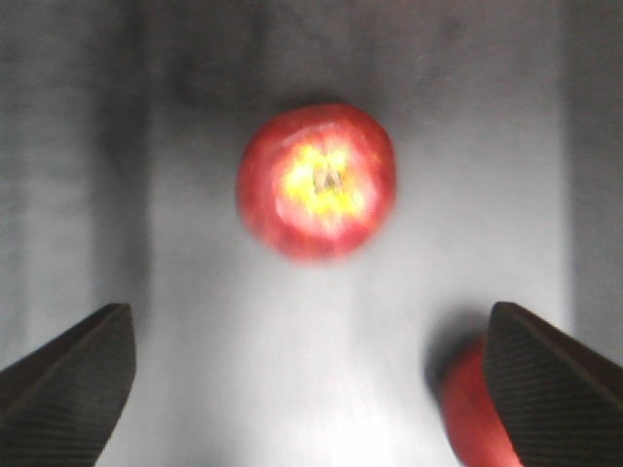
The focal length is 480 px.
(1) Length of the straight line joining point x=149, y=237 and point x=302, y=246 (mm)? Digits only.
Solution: 92
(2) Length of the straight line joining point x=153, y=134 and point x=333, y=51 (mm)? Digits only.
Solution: 102
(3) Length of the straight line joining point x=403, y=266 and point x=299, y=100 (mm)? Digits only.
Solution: 102
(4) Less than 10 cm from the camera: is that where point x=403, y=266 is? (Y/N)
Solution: N
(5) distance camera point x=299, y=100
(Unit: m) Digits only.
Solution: 0.250
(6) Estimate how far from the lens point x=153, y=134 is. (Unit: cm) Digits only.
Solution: 24.9
